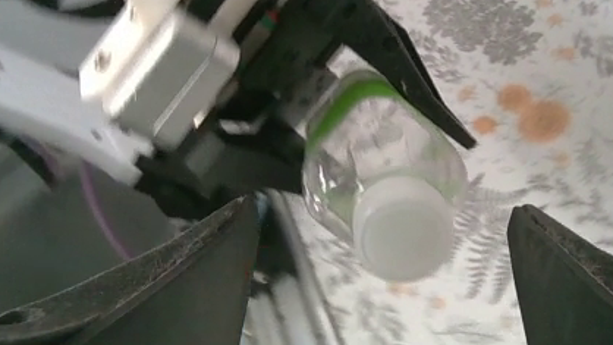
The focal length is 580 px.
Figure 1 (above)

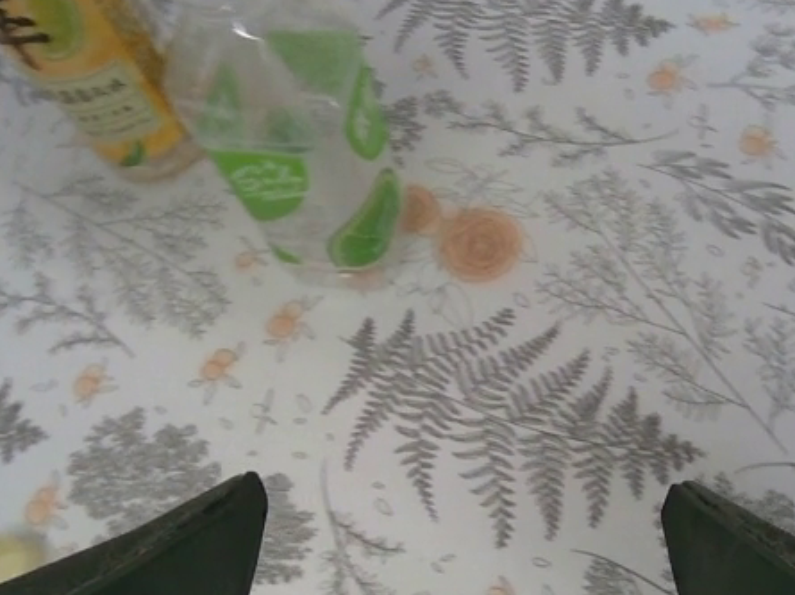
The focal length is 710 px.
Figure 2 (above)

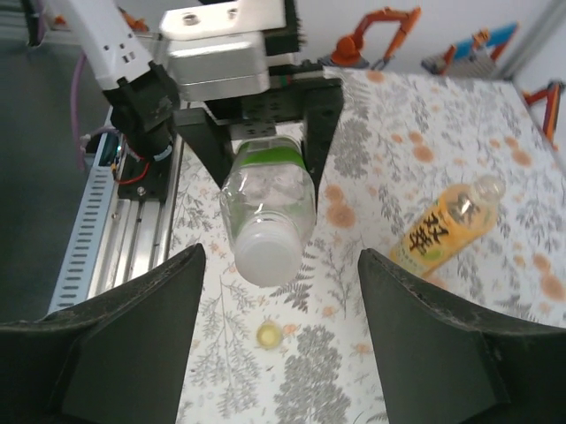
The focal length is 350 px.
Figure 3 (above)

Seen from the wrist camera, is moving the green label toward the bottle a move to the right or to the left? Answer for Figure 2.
left

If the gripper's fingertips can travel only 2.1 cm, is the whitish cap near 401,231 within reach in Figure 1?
no

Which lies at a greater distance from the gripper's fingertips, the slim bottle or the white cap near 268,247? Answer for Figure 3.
the slim bottle

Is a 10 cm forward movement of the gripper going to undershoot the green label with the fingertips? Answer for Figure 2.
yes

